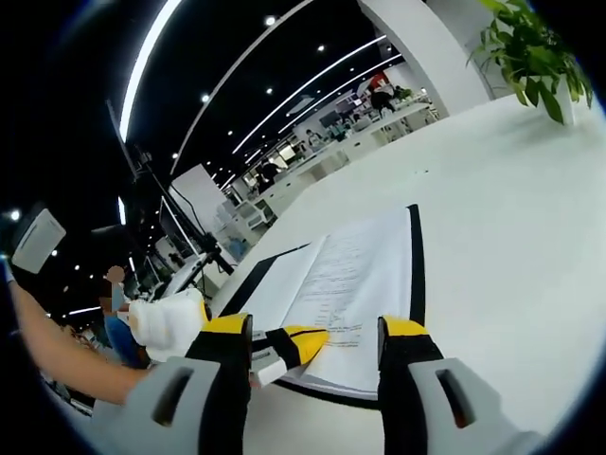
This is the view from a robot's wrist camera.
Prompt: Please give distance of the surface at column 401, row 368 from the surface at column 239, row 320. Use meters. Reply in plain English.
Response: roughly 0.082 m

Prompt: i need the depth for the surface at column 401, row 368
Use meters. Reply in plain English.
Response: Looks like 0.057 m.

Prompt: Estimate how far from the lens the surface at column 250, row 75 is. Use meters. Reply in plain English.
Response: The camera is 2.827 m from the surface at column 250, row 75.

